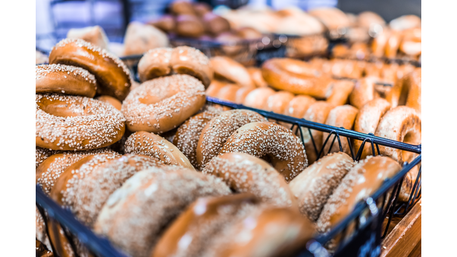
**Compute the depth of the sesame seed bagel at pixel (252, 177) in camera coordinates. Use centimeters.**
36.3 cm

